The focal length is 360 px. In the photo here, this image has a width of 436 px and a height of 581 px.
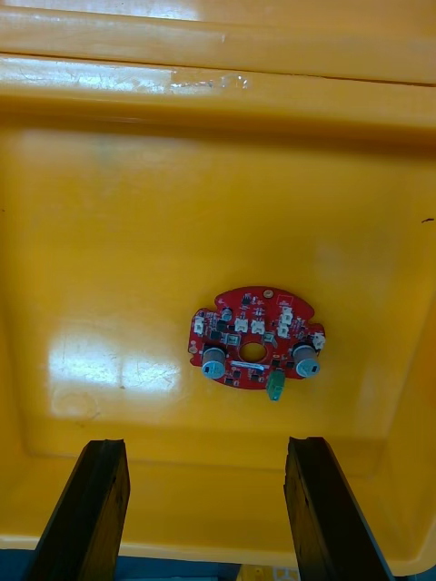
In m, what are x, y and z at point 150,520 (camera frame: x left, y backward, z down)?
(0.044, -0.265, 0.179)

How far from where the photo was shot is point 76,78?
14.5 cm

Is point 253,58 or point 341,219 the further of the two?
point 341,219

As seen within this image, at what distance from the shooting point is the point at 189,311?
0.813 ft

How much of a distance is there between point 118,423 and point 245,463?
0.112 meters

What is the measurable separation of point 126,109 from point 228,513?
0.285 meters

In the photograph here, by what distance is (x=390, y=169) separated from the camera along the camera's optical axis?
21.1cm

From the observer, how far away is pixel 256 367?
25.7 cm

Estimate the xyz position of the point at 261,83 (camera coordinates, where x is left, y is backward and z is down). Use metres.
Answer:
(-0.021, -0.143, -0.080)

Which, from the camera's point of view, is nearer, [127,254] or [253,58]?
[253,58]

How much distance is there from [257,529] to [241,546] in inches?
0.68

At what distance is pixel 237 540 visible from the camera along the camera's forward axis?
0.840 ft

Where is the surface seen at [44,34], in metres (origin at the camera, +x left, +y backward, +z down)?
(0.065, -0.139, -0.097)

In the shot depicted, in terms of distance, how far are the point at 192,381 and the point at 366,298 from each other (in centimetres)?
13.9

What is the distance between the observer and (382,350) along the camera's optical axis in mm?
257

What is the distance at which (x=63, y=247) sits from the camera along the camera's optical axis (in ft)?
0.763

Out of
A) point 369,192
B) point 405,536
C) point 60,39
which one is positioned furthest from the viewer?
point 405,536

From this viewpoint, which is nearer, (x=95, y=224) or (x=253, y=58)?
(x=253, y=58)

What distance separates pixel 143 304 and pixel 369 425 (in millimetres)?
202

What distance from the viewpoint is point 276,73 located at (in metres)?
0.141

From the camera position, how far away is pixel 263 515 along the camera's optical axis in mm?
272

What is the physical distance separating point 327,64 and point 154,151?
0.345 ft

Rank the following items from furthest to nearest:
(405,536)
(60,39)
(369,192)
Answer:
(405,536) → (369,192) → (60,39)
